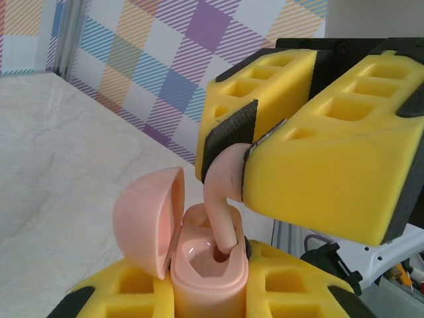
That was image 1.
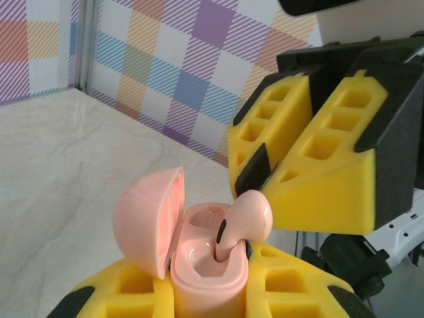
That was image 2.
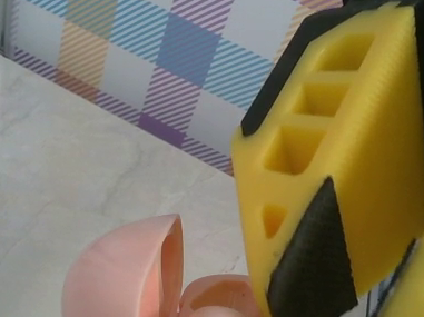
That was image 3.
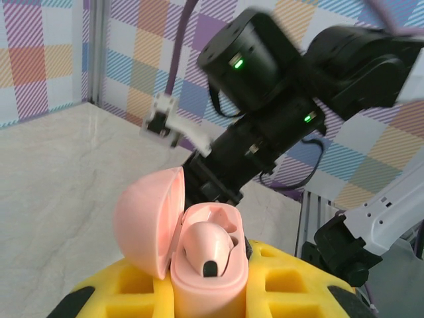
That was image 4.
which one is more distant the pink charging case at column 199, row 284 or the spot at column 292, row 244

The spot at column 292, row 244

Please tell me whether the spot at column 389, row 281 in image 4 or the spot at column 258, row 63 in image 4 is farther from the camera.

The spot at column 389, row 281 in image 4

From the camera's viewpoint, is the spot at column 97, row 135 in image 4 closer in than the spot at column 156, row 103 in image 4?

No

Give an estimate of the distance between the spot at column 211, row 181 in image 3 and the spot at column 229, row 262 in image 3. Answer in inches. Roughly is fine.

6 in

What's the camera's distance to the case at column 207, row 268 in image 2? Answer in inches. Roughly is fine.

3 in

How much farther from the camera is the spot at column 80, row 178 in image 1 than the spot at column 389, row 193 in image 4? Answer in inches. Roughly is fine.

4 in

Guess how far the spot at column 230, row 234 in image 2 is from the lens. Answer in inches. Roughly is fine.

3 in

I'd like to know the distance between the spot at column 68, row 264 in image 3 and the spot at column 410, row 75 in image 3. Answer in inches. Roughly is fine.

16 in

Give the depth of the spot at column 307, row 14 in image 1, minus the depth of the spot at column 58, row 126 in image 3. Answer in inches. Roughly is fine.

-3 in

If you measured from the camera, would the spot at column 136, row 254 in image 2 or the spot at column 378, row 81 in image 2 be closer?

The spot at column 136, row 254 in image 2

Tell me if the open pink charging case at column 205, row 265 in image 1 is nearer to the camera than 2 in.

No

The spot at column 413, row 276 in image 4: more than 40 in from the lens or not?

No

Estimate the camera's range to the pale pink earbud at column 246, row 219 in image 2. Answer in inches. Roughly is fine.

3 in

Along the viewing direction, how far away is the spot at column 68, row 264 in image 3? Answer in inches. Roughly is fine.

17 in

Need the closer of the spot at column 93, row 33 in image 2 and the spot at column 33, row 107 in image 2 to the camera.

The spot at column 33, row 107 in image 2

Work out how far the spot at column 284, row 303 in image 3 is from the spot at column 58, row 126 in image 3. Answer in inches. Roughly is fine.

24 in

